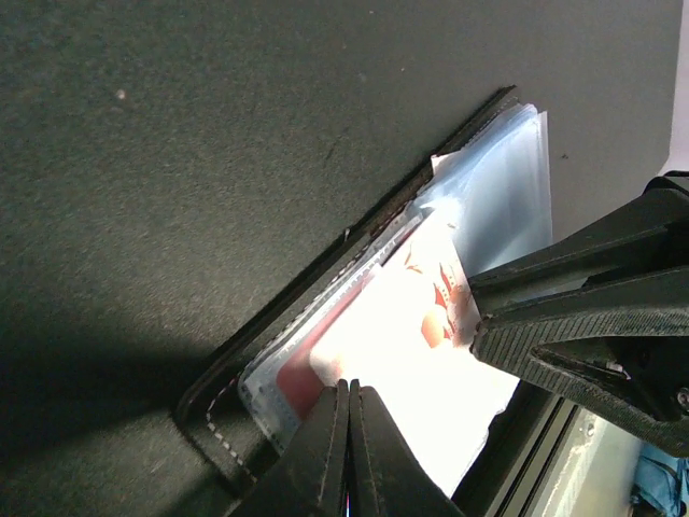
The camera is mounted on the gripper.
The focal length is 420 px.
| lens-to-pixel [650, 55] distance | 35.0 cm |
| Distance (pixel [167, 243], pixel [69, 341]) | 2.0 cm |
| greater camera distance (pixel [167, 243], pixel [537, 126]) | pixel [537, 126] |
| pixel [290, 345] depth value | 8.7 cm |
| pixel [550, 473] depth from viewpoint | 25.8 cm |
| distance camera to pixel [69, 341] | 6.1 cm |
| pixel [415, 105] camera range | 11.6 cm |
